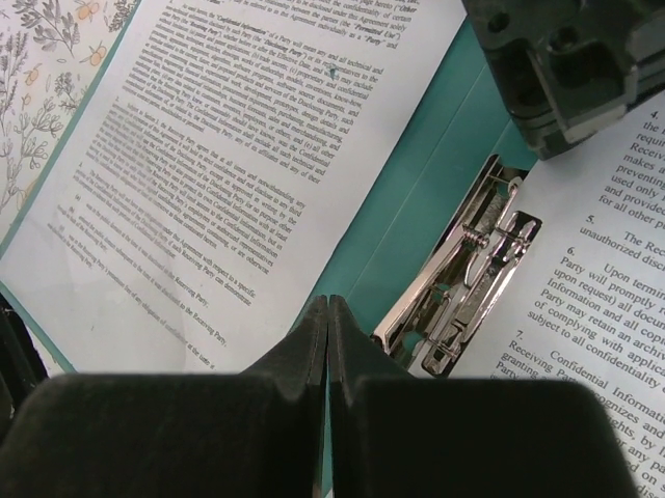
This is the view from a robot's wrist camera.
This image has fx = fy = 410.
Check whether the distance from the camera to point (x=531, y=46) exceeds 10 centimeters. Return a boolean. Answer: false
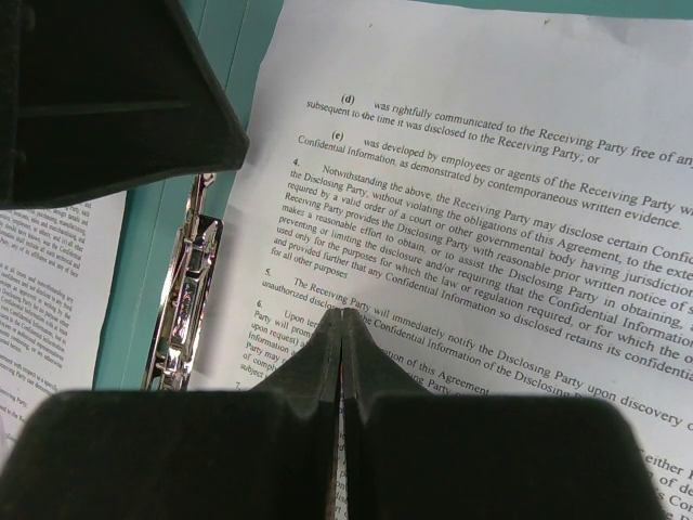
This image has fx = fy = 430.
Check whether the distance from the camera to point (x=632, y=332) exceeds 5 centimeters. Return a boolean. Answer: true
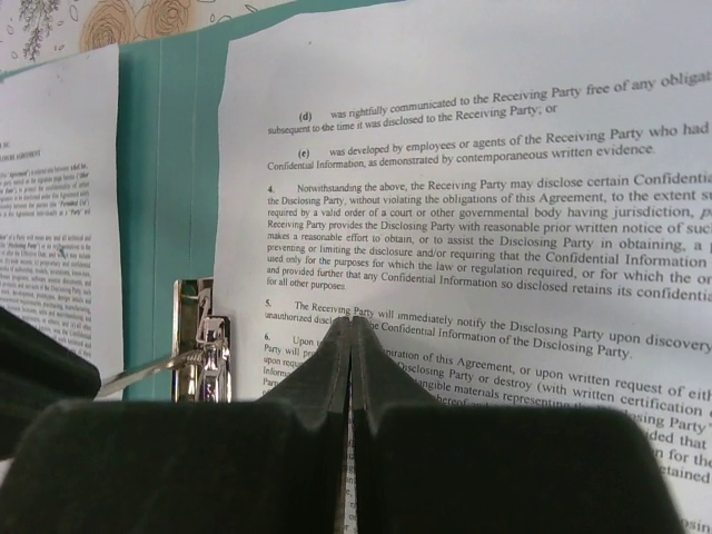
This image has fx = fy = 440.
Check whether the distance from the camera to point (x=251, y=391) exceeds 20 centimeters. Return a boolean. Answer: false
